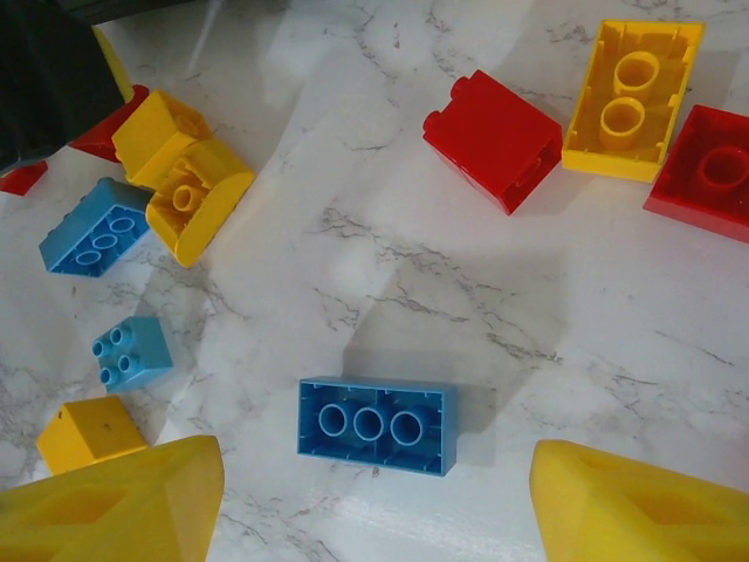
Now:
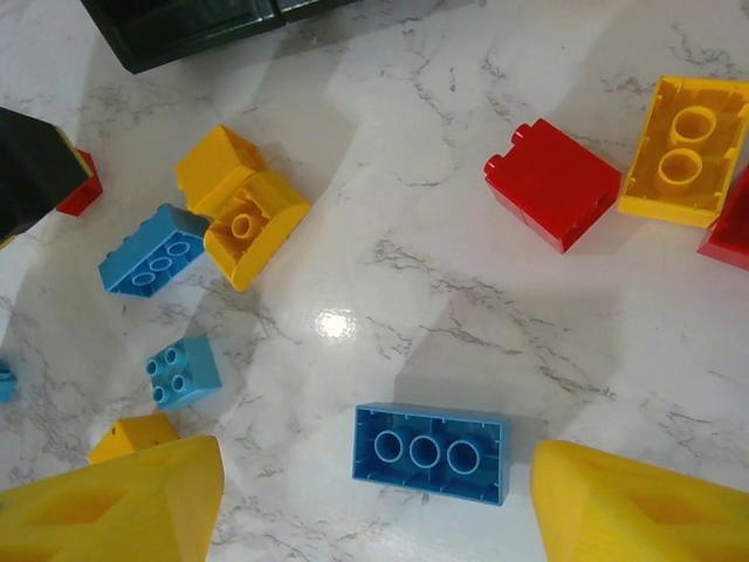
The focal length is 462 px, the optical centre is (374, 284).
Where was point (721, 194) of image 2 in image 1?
[663, 145]
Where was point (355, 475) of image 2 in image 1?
[300, 451]
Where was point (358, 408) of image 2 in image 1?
[302, 382]
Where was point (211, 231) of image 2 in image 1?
[152, 204]
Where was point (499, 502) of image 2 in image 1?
[441, 473]
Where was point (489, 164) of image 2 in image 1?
[428, 121]
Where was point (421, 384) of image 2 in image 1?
[370, 356]
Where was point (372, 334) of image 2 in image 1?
[320, 306]
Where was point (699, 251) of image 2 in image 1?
[644, 206]
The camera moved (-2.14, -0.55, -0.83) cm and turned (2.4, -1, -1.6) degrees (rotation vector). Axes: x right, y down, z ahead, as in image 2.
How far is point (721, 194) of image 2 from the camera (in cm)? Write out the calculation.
Same point in image 1: (663, 145)
Lens distortion: small
With the camera's turn undone = (663, 145) rotated by (-2.4, 1, 1.6) degrees = (674, 173)
Parallax in x = 674 - 721 = -47 px
Pixels from centre = 674 - 374 = 300 px
Depth = (focal length × move right - pixels from centre × move ahead) / parallax = (462 × (-2.14) - 300 × (-0.83)) / (-47) = (-988.68 - (-249)) / (-47) = -739.68 / (-47) = 15.7 cm
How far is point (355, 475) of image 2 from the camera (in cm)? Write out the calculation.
Same point in image 1: (300, 451)
Lens distortion: small
With the camera's turn undone = (300, 451) rotated by (-2.4, 1, 1.6) degrees = (302, 471)
Parallax in x = 302 - 355 = -53 px
Pixels from centre = 302 - 374 = -72 px
Depth = (focal length × move right - pixels from centre × move ahead) / parallax = (462 × (-2.14) - (-72) × (-0.83)) / (-53) = (-988.68 - 59.76) / (-53) = -1048.44 / (-53) = 19.8 cm
